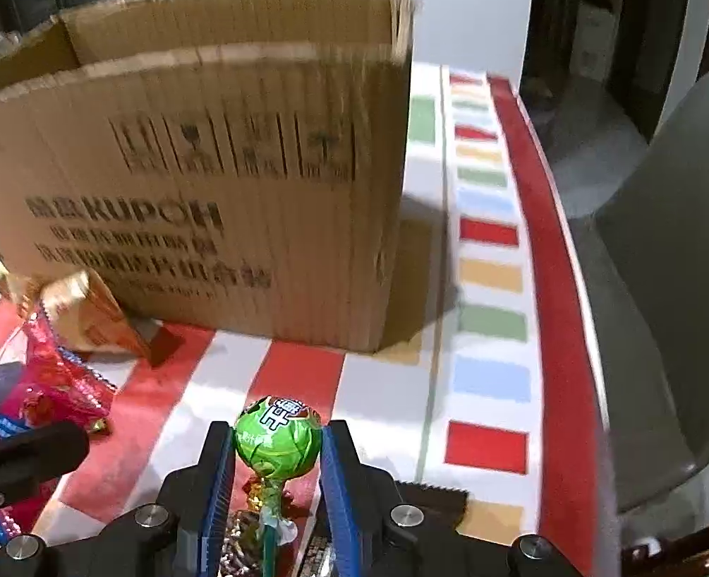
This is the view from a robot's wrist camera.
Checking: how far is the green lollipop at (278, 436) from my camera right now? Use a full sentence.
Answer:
The green lollipop at (278, 436) has a depth from the camera of 10.6 cm.
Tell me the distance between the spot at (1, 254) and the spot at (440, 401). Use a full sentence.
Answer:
Measured point to point, the spot at (1, 254) and the spot at (440, 401) are 26.1 cm apart.
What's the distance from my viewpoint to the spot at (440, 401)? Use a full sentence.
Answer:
From the lens, the spot at (440, 401) is about 20.1 cm away.
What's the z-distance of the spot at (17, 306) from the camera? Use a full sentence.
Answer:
The spot at (17, 306) appears at a camera distance of 16.5 cm.
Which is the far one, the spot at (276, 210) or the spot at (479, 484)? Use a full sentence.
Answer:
When the spot at (276, 210) and the spot at (479, 484) are compared by camera distance, the farther is the spot at (479, 484).
